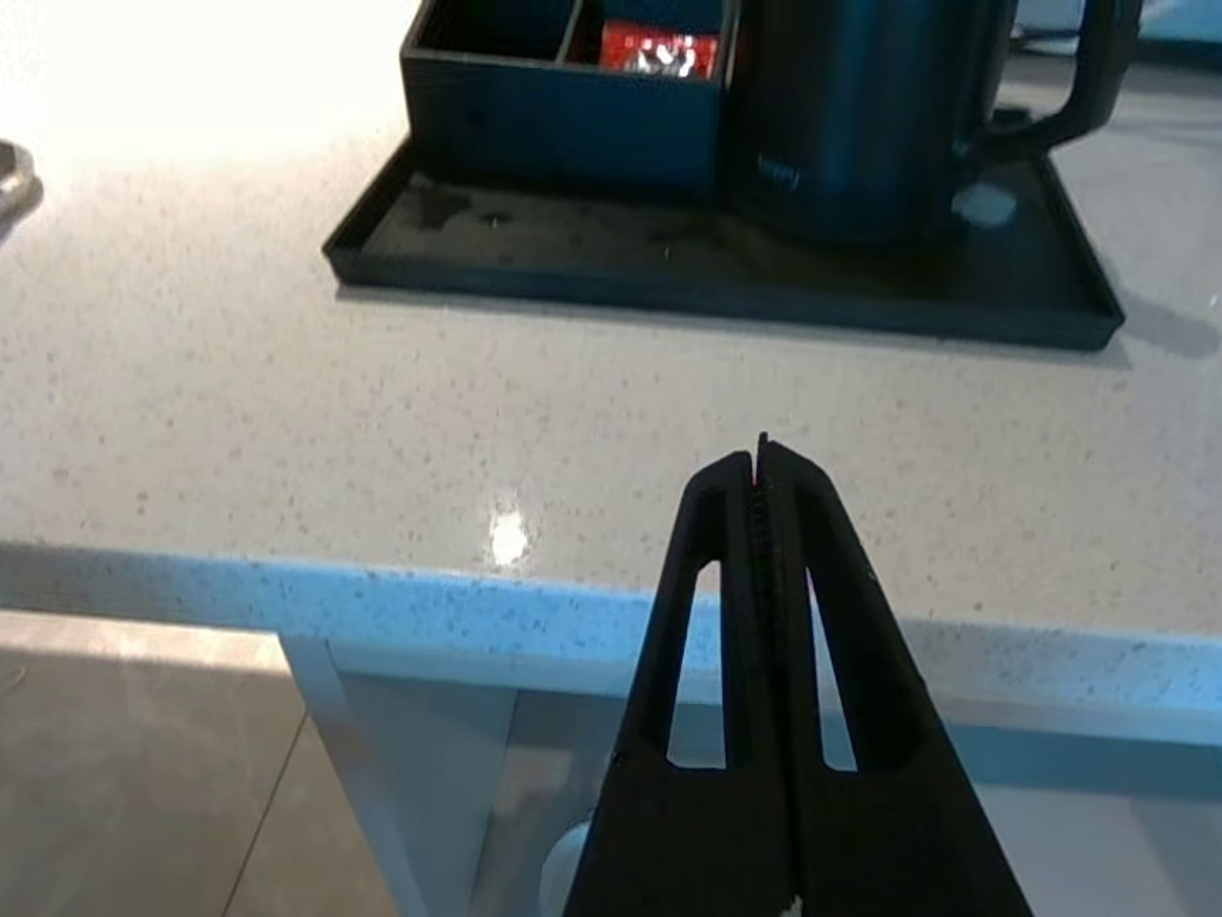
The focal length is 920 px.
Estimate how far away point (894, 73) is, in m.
0.391
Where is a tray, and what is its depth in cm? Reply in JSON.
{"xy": [1002, 281], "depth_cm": 40.5}
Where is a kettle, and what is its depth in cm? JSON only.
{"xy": [865, 136], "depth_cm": 40.9}
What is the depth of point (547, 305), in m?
0.390
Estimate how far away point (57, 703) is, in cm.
117.1
